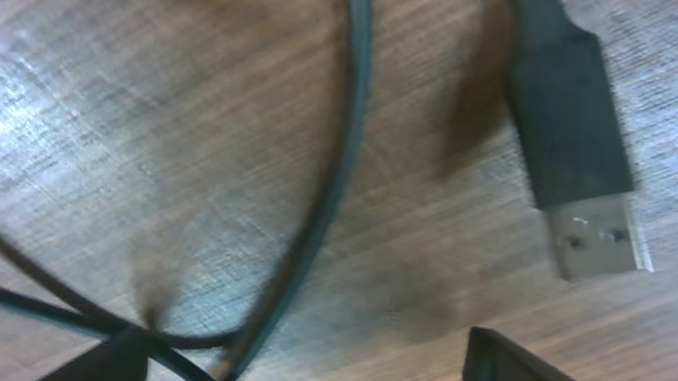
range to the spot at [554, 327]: 109 mm
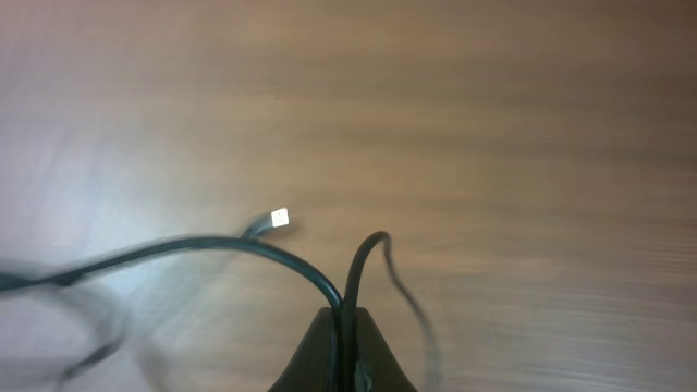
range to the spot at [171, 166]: 301 mm
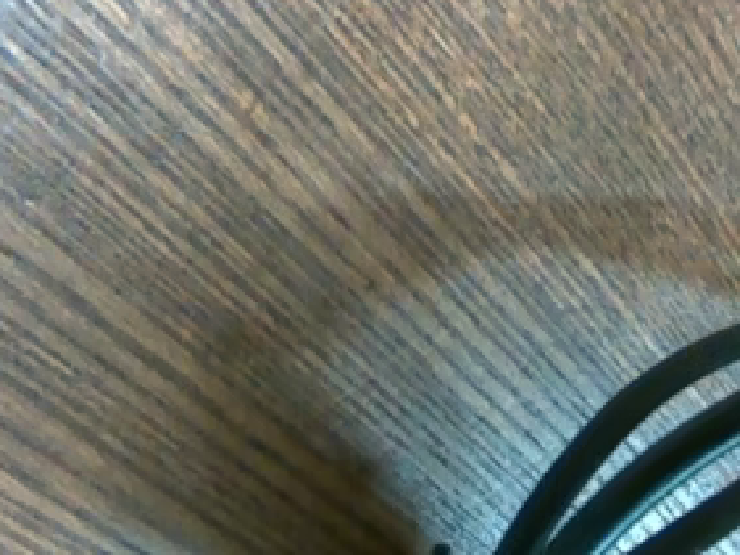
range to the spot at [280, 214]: 82 mm
